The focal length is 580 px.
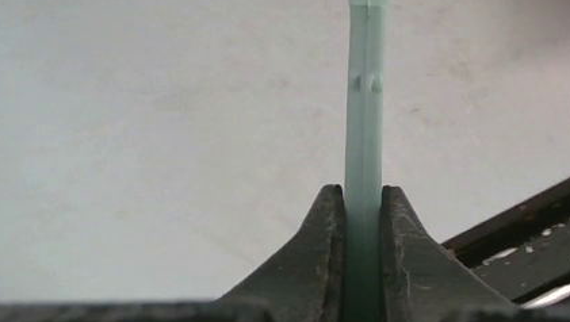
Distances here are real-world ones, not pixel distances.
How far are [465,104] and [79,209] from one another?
0.249 m

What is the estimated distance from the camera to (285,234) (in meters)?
0.390

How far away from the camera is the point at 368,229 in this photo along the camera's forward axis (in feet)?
0.371

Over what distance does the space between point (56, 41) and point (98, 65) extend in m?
0.025

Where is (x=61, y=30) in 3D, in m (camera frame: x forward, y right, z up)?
(0.346, -0.124, 0.074)

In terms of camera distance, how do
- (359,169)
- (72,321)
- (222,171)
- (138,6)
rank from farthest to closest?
(222,171) > (138,6) > (359,169) > (72,321)

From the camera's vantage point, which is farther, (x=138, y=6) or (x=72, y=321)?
(x=138, y=6)

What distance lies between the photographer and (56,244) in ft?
1.272

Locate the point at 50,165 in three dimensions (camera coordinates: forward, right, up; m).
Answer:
(0.371, -0.137, -0.002)

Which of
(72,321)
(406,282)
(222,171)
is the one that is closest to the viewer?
(72,321)

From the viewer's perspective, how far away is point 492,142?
373mm

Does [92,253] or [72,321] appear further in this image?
[92,253]

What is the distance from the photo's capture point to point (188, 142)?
14.51 inches

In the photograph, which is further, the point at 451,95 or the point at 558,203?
the point at 558,203

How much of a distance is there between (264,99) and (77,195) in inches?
5.02

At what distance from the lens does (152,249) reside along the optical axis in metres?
0.391

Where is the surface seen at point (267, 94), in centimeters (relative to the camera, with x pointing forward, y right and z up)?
(36.0, -1.0, 4.1)

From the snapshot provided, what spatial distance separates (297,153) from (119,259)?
131mm

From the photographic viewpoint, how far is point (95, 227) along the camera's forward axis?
38.5cm

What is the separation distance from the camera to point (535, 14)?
1.135ft

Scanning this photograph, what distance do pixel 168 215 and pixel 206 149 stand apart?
5.0cm

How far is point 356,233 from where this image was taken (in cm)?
10.5

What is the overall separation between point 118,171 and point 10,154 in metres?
0.061
